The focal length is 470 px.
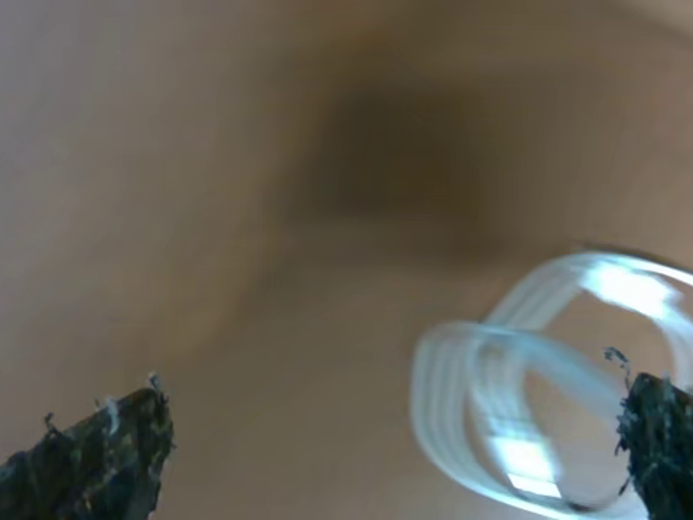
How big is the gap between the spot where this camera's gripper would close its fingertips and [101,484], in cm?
4.9

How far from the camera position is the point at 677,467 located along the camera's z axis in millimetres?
75

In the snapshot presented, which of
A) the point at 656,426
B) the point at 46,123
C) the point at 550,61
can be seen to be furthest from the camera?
the point at 46,123

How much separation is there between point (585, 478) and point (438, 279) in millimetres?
99

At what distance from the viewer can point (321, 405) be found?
0.716ft

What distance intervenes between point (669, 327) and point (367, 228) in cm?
13.1

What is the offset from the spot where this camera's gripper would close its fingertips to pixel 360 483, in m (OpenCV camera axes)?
(-0.001, 0.065, 0.114)

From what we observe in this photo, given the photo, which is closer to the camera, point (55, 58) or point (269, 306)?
point (269, 306)

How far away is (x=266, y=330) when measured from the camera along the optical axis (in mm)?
231

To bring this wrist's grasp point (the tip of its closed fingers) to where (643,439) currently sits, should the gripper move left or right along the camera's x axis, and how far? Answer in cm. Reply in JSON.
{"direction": "right", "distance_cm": 5.0}

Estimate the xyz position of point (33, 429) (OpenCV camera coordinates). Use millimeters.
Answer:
(-174, 95, 274)

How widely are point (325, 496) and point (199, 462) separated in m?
0.07

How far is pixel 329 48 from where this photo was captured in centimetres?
23.5

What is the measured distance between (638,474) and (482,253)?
0.401 feet

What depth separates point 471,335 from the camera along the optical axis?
198mm

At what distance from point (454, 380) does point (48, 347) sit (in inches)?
8.98

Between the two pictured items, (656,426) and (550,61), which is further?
(550,61)

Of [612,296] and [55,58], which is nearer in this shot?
[612,296]

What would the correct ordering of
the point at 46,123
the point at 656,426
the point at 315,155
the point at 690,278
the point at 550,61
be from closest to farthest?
the point at 656,426 < the point at 690,278 < the point at 550,61 < the point at 315,155 < the point at 46,123

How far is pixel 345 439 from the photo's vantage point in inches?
8.38

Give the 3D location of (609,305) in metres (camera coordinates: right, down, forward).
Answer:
(0.106, 0.018, 0.181)

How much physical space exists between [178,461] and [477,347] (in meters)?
0.16

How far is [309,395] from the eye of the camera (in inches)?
8.69

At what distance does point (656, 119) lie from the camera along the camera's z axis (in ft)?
0.59

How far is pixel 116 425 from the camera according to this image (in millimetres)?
79

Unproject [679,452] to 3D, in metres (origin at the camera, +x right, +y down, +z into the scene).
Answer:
(0.056, 0.033, 0.074)

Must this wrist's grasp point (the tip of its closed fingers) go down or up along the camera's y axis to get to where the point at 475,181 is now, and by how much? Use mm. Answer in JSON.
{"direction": "up", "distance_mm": 69}
